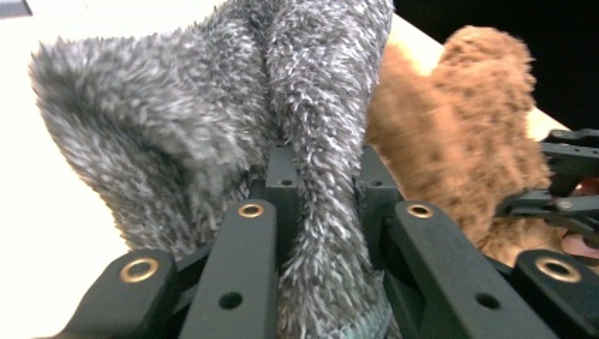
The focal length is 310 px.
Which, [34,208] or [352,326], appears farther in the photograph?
[34,208]

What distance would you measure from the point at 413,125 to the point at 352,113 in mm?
89

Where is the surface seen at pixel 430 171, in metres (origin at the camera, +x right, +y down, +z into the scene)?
(0.073, 0.001, 0.172)

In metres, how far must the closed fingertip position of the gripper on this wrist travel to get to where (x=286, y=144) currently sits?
0.012

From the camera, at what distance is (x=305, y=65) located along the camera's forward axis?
0.326ft

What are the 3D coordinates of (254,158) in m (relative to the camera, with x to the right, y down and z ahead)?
(-0.016, -0.004, 0.111)

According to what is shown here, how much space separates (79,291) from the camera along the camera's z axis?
18.7 cm

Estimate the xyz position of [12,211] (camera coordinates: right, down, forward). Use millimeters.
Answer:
(-197, 28, 208)

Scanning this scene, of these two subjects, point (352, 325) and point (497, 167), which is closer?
point (352, 325)

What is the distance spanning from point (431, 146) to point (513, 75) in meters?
0.085

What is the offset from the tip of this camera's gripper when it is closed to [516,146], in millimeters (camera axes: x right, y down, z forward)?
(140, -11, 95)

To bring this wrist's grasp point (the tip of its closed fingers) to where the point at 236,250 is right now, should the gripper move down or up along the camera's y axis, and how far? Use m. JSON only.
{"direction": "down", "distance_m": 0.021}

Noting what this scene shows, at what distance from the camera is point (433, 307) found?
0.182ft

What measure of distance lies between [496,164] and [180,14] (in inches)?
15.66

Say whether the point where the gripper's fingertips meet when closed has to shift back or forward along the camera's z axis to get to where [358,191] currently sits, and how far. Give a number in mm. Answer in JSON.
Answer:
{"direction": "back", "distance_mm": 23}

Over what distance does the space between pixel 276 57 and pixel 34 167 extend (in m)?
0.233

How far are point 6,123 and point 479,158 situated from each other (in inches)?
14.12

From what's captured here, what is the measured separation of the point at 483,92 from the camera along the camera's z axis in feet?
0.632

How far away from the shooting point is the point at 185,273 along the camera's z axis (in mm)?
70

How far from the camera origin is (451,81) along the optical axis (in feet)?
0.644

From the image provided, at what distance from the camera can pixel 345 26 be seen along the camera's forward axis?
10.5cm

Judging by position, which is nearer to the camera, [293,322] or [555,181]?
[293,322]

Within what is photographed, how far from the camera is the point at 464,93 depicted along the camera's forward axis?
19.2cm

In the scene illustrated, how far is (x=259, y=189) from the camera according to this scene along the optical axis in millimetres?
91

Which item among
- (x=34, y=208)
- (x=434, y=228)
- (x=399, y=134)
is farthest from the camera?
(x=34, y=208)

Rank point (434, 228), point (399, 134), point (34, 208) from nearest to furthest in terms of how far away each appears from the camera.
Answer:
point (434, 228) → point (399, 134) → point (34, 208)
